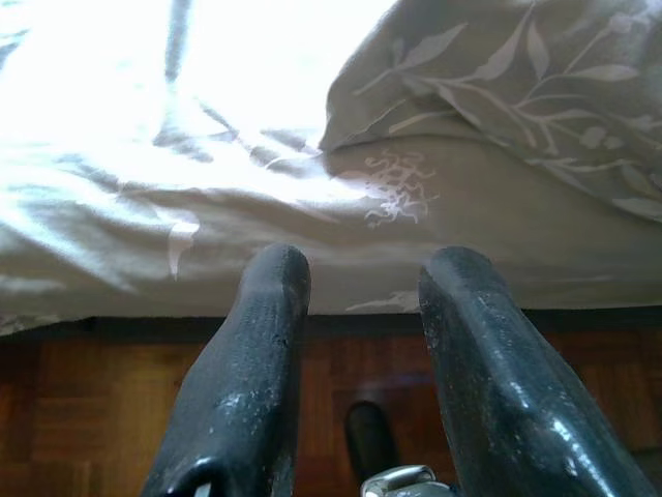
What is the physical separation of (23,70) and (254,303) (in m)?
0.296

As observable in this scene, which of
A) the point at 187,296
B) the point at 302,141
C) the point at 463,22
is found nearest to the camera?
the point at 463,22

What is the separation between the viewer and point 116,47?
26.1 centimetres

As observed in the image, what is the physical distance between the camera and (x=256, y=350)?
2.40 inches

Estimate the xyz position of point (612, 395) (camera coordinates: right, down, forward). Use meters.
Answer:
(0.447, 0.236, 0.657)

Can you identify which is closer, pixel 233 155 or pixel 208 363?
pixel 208 363

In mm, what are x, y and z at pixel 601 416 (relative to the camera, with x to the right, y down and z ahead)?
(37, 23, 56)

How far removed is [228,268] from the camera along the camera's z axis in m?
0.282

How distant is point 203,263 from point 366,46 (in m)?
0.172

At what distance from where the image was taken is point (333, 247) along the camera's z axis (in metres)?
0.272

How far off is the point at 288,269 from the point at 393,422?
0.639 meters

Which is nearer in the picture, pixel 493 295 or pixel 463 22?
pixel 493 295

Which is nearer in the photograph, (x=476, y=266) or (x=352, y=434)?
(x=476, y=266)

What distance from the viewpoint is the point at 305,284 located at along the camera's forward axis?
0.095 meters

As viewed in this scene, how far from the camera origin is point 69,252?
263mm

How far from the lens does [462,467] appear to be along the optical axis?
7.5 centimetres

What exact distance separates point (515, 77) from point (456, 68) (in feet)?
0.091

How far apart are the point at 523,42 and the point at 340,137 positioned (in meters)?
0.099

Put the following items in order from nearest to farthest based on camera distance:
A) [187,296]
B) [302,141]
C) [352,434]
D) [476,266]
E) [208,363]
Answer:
[208,363] → [476,266] → [302,141] → [187,296] → [352,434]

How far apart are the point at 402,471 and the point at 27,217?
0.325 metres

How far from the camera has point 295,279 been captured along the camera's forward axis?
8.7 cm

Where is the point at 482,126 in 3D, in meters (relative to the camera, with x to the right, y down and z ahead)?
(0.080, -0.066, 0.224)

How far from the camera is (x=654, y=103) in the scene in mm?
174
